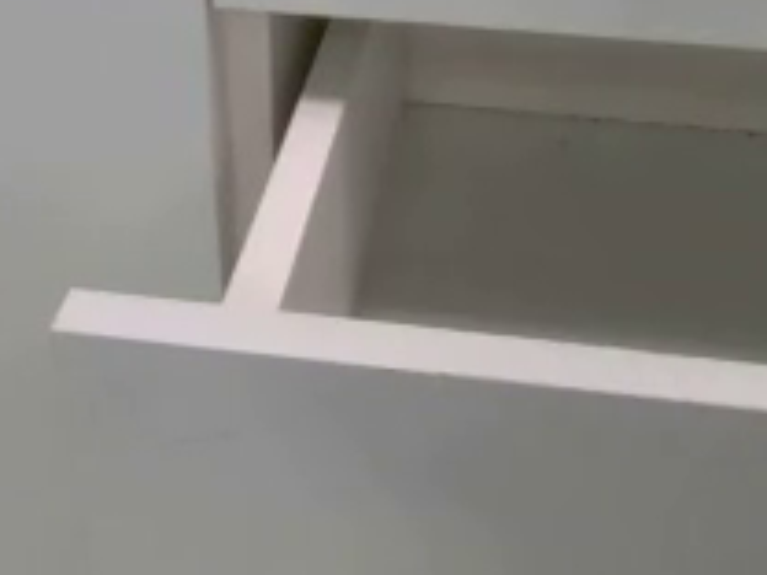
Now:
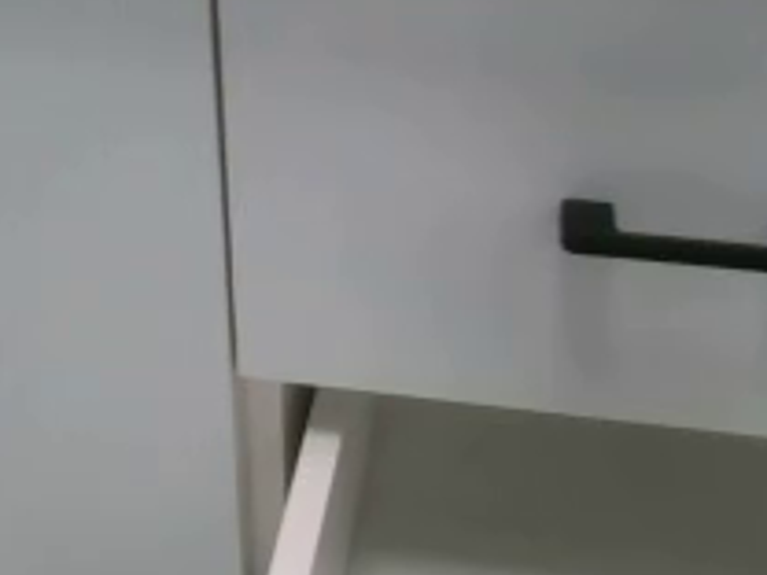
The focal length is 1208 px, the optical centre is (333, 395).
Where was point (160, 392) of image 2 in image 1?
[115, 33]
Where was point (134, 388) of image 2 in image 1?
[82, 29]
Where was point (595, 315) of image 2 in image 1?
out of view
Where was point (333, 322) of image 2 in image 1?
out of view
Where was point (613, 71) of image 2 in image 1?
out of view
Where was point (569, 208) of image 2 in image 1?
out of view
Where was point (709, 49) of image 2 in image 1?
out of view
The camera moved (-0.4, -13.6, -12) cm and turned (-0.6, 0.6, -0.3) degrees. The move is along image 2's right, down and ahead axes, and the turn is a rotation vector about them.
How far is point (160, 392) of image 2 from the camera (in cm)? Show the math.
In image 1: (115, 33)
Lens distortion: small
With the camera's turn undone = (115, 33) rotated by (0.6, -0.6, 0.3) degrees = (103, 17)
Shift in y = 17 - 392 = -375 px
Pixels from centre = 17 - 395 = -378 px
Depth = (focal length × move down - pixels from centre × move ahead) / shift = (1208 × (-13.6) - (-378) × (-12)) / (-375) = (-16428.8 - 4536) / (-375) = -20964.8 / (-375) = 55.9 cm
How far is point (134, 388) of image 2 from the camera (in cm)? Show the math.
In image 1: (82, 29)
Lens distortion: small
With the camera's turn undone = (82, 29) rotated by (0.6, -0.6, 0.3) degrees = (70, 13)
Shift in y = 13 - 388 = -375 px
Pixels from centre = 13 - 395 = -382 px
Depth = (focal length × move down - pixels from centre × move ahead) / shift = (1208 × (-13.6) - (-382) × (-12)) / (-375) = (-16428.8 - 4584) / (-375) = -21012.8 / (-375) = 56.0 cm
